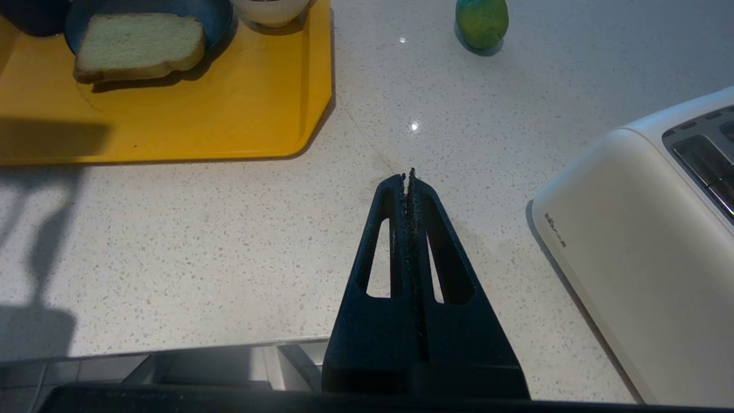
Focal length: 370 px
**How far away does pixel (x=290, y=170) sit from the point where this was shot? A rough figure will do.**
40 cm.

**Nearer to camera: pixel (x=54, y=125), or pixel (x=190, y=286)?**
Pixel (x=190, y=286).

**How far into the scene is pixel (x=343, y=266), counting from the camera? A rough figure will do.**
37 cm.

